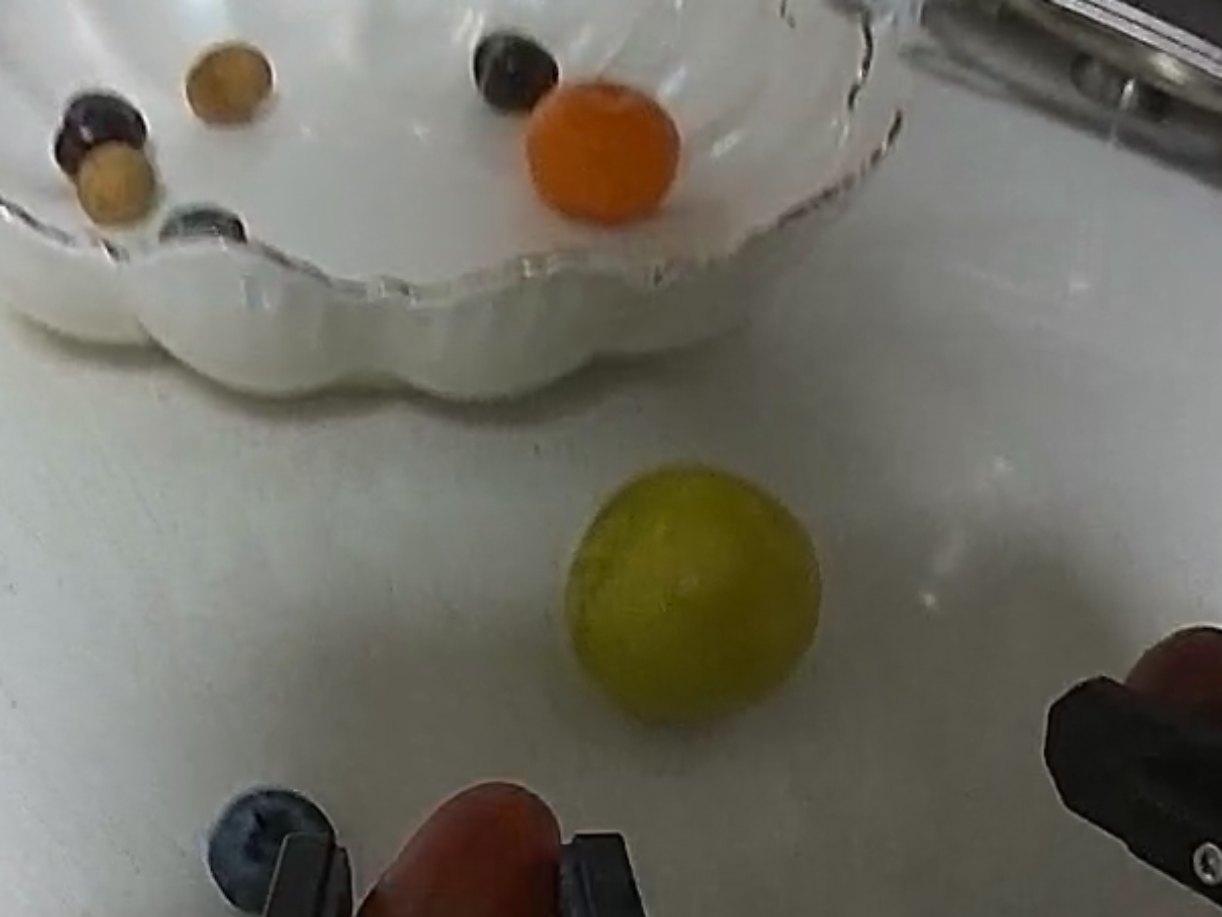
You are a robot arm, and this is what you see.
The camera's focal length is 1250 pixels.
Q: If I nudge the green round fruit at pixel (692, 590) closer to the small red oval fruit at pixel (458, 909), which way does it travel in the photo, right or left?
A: left
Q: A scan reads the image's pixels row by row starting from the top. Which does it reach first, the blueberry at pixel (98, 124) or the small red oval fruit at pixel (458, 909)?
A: the blueberry
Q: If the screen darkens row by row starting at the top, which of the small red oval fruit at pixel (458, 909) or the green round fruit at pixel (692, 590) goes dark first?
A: the green round fruit
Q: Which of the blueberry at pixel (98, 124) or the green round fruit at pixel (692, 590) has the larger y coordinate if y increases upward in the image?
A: the blueberry
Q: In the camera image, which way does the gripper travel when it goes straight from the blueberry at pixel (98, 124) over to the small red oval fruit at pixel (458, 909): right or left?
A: right
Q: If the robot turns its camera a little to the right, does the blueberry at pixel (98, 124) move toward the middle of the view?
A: no
